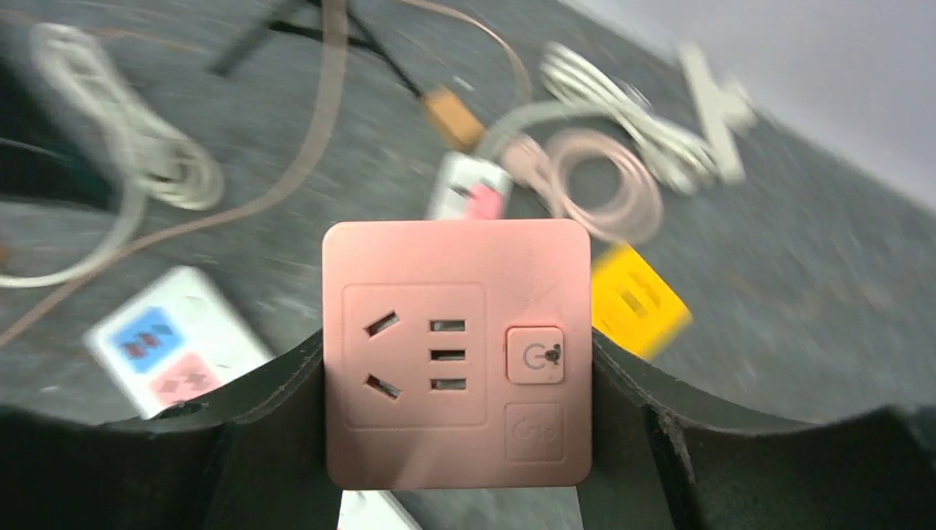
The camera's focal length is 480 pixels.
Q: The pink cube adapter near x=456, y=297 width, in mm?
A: approximately 59 millimetres
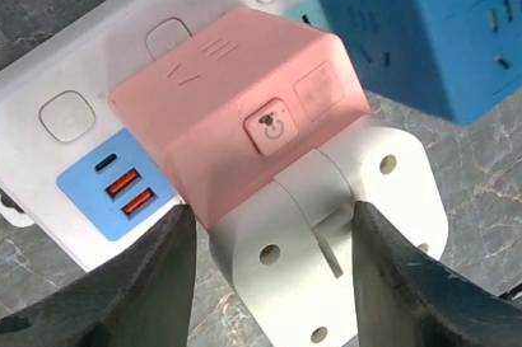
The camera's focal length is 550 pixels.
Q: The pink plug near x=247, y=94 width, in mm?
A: approximately 56 millimetres
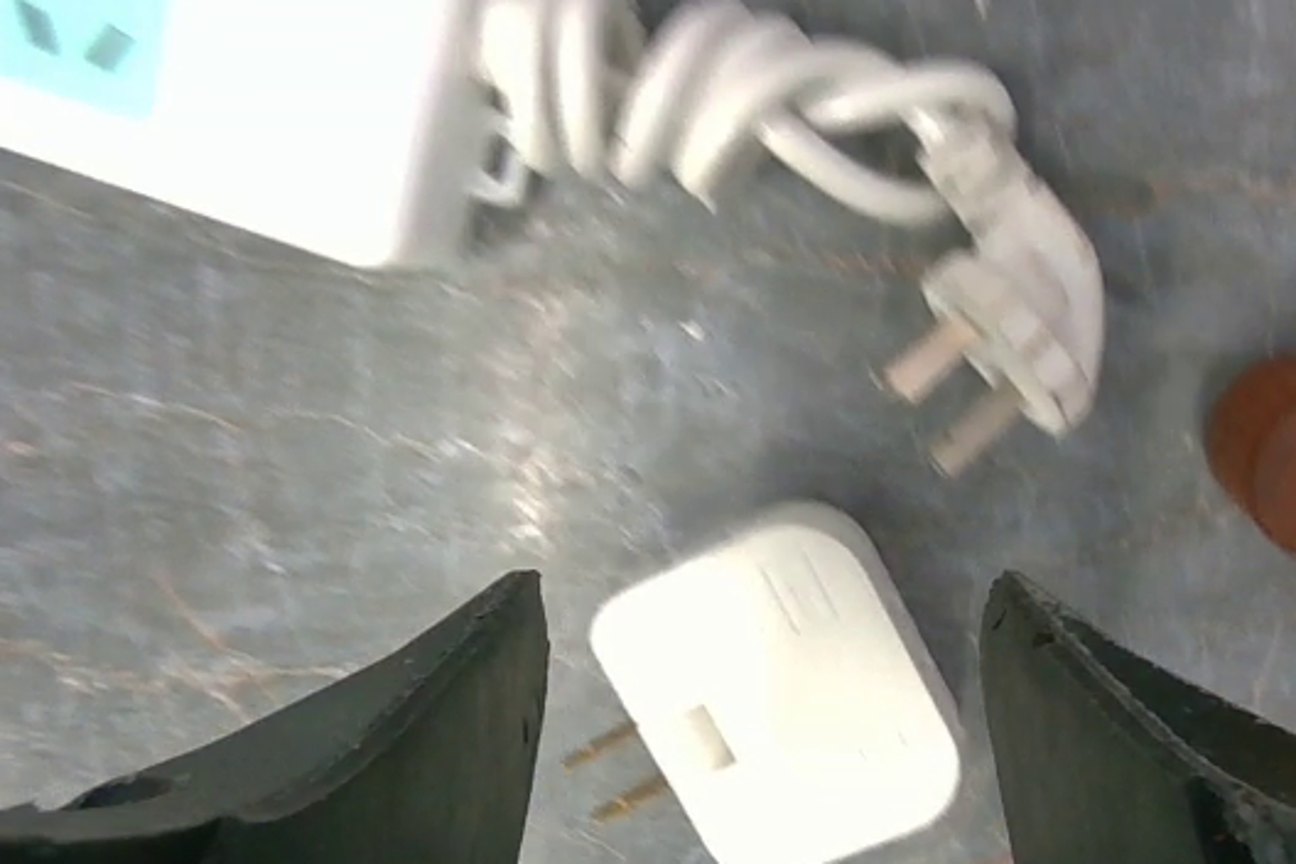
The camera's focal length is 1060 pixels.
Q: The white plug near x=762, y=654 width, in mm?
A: approximately 57 millimetres
